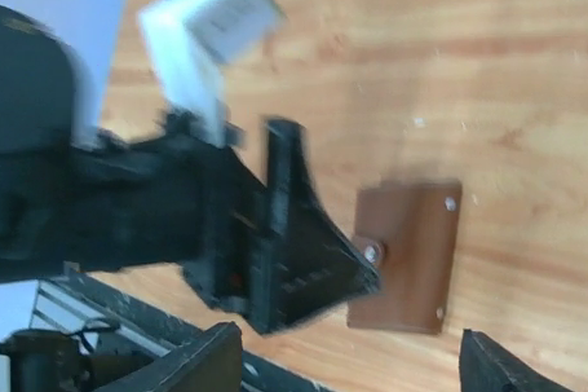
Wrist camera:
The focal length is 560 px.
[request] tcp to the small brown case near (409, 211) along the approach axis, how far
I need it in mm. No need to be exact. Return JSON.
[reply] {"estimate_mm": 198}
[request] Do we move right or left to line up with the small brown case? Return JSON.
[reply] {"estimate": "right"}
